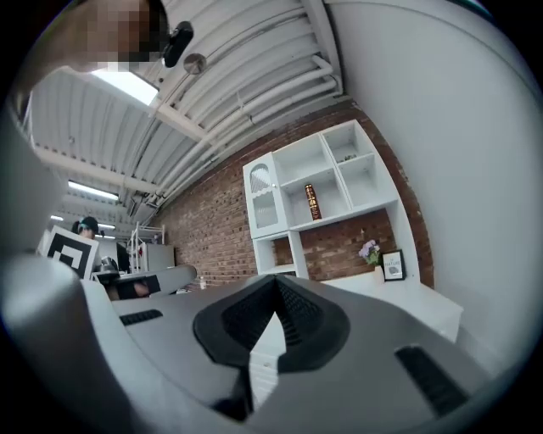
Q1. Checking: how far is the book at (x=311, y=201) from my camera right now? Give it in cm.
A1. 85.2 cm

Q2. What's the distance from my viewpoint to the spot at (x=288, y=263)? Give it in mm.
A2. 1093 mm

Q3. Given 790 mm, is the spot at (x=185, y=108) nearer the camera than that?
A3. no

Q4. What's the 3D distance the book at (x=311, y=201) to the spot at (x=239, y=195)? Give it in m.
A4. 0.947 m

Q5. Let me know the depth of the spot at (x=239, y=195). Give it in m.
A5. 1.506 m

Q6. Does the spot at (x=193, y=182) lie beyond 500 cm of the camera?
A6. no

